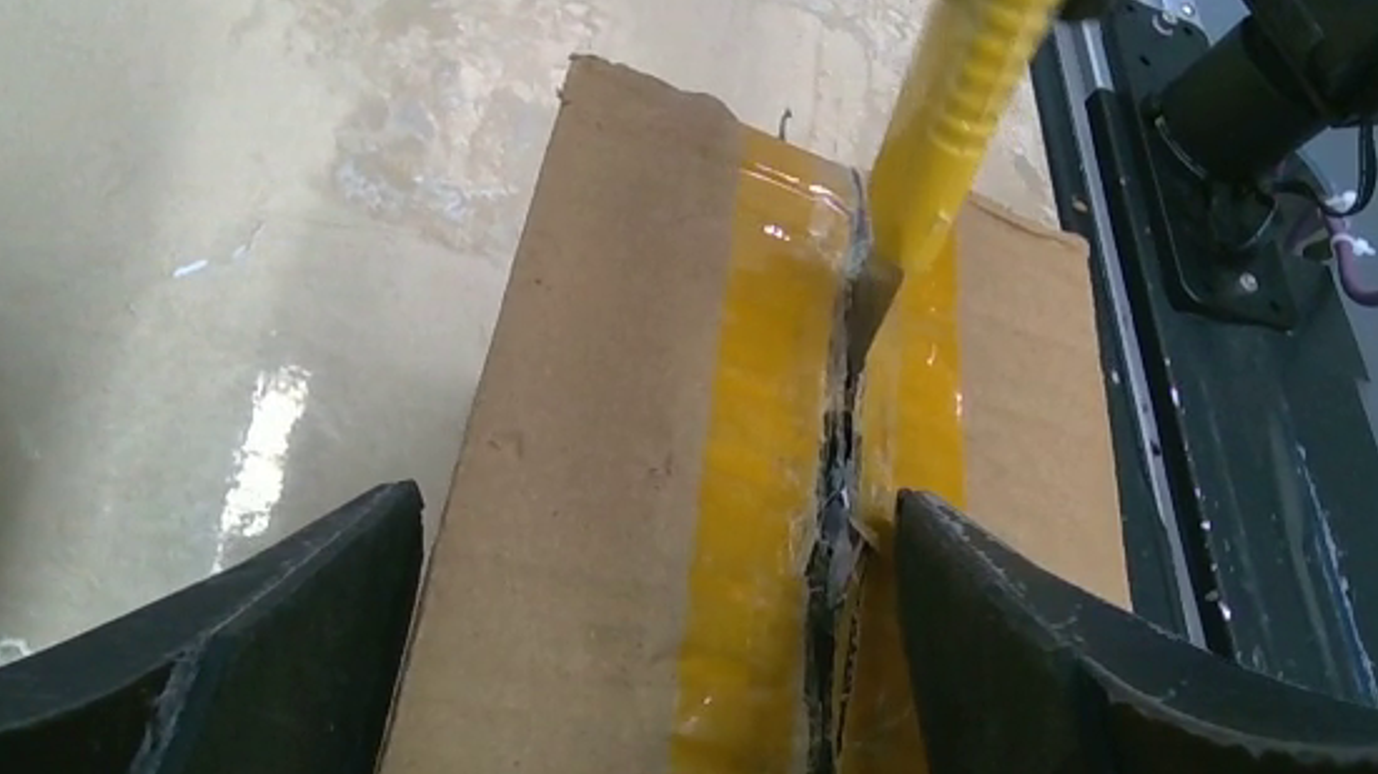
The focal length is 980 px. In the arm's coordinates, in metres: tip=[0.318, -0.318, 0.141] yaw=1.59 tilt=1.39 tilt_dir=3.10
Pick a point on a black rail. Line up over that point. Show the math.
Black rail: pixel (1243, 442)
Where the gripper would land: (653, 509)
Offset right in the picture ≈ 0.296 m
Offset up in the picture ≈ 0.119 m
Picture right, in the arm's axes = (cos(yaw), sin(yaw)) = (cos(1.59), sin(1.59)) = (-0.019, 1.000)
Picture up, in the arm's axes = (-sin(yaw), cos(yaw)) = (-1.000, -0.019)
Move = offset right × picture right + offset up × picture up = 0.296 × (-0.019, 1.000) + 0.119 × (-1.000, -0.019) = (-0.125, 0.294) m
Goal = tip + move = (0.318, -0.318) + (-0.125, 0.294) = (0.193, -0.024) m
Distance to move = √((-0.125)² + 0.294²) = 0.319 m
Lined up before moving (within 0.02 m)? 0.319 ≥ 0.02, so no
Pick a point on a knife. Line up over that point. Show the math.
Knife: pixel (970, 91)
Where the gripper would land: (653, 509)
Offset right in the picture ≈ 0.023 m
Offset up in the picture ≈ 0.037 m
Picture right, in the arm's axes = (cos(yaw), sin(yaw)) = (cos(1.59), sin(1.59)) = (-0.019, 1.000)
Picture up, in the arm's axes = (-sin(yaw), cos(yaw)) = (-1.000, -0.019)
Move = offset right × picture right + offset up × picture up = 0.023 × (-0.019, 1.000) + 0.037 × (-1.000, -0.019) = (-0.037, 0.022) m
Goal = tip + move = (0.318, -0.318) + (-0.037, 0.022) = (0.281, -0.296) m
Distance to move = √((-0.037)² + 0.022²) = 0.043 m
Lined up before moving (within 0.02 m)? 0.043 ≥ 0.02, so no
